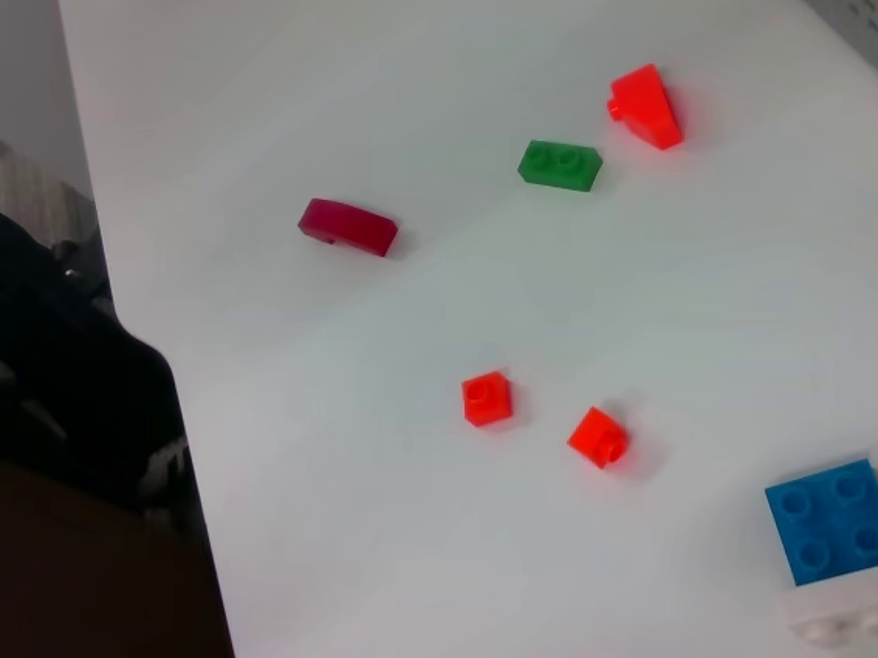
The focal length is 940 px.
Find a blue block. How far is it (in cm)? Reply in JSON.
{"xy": [833, 522], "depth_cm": 27.0}
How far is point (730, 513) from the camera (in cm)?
29.4
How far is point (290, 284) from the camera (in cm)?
43.3
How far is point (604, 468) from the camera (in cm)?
32.0
